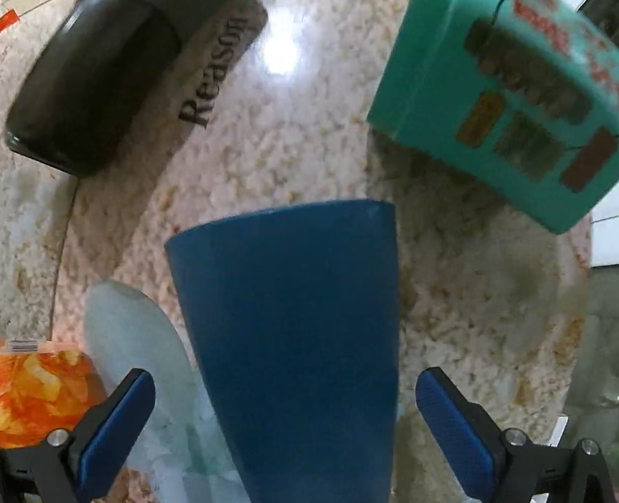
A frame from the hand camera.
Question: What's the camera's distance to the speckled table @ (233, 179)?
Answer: I'd estimate 15 cm.

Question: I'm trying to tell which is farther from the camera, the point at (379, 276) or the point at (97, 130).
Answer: The point at (97, 130) is deeper.

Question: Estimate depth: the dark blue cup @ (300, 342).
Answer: I'd say 8 cm.

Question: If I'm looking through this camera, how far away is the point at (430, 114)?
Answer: About 9 cm.

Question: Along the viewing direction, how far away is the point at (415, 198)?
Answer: The point at (415, 198) sits about 15 cm away.

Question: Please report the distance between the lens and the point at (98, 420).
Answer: 7 cm or so.

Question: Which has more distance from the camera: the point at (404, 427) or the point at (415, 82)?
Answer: The point at (404, 427) sits farther back.

